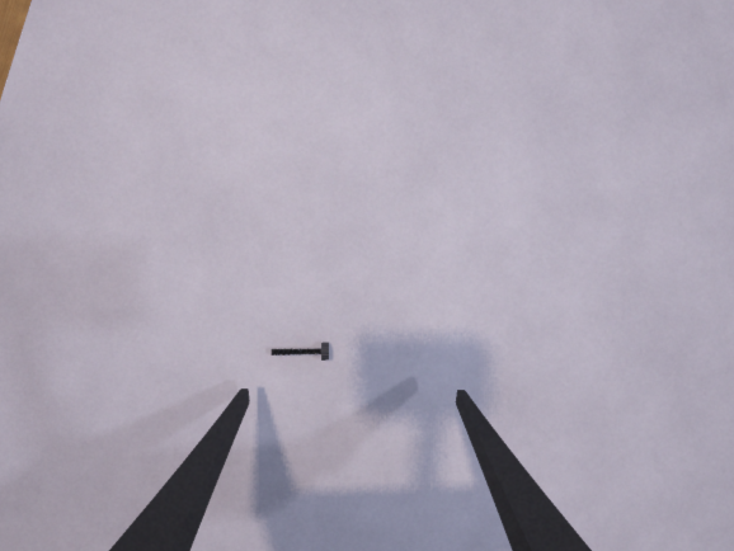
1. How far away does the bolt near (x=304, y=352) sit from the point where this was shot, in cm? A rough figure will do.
18 centimetres
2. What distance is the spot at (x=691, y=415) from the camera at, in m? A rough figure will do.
0.23 metres
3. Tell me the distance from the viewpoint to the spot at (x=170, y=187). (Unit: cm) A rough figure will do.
17 centimetres
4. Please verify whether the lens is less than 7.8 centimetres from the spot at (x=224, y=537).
no
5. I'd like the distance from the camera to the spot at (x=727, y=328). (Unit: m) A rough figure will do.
0.23 metres
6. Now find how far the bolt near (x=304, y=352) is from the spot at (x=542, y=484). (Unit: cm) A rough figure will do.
18 centimetres
